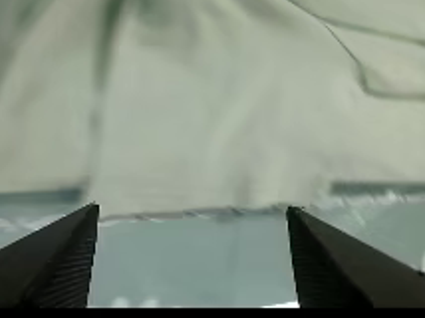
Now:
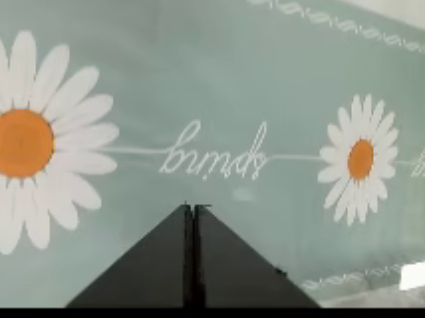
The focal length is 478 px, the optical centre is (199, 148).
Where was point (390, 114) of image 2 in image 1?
out of view
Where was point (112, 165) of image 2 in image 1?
out of view
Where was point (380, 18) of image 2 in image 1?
out of view
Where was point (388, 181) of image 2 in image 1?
out of view
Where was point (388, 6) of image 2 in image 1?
out of view
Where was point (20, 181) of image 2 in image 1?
out of view
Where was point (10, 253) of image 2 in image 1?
out of view
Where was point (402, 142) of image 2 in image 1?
out of view
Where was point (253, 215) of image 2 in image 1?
out of view
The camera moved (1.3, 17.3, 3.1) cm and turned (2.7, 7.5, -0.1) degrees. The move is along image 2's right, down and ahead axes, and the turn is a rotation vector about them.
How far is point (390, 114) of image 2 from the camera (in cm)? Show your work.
Match in image 1: out of view, so can't triangulate
Estimated depth ≈ 45.6 cm
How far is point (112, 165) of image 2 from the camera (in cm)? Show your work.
Match in image 1: out of view, so can't triangulate
Estimated depth ≈ 29.6 cm
